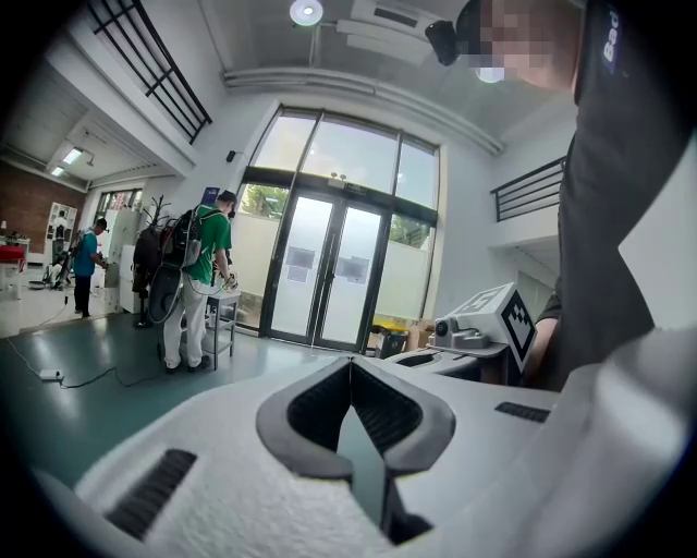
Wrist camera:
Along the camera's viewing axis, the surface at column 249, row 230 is 231.2 cm out.
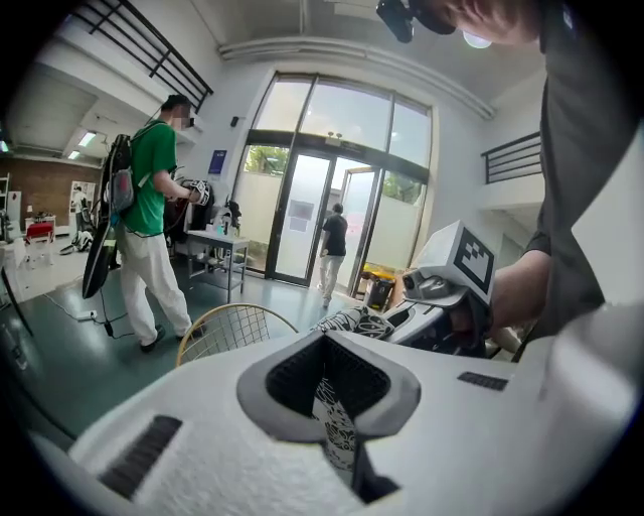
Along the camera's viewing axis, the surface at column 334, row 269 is 211.8 cm out.
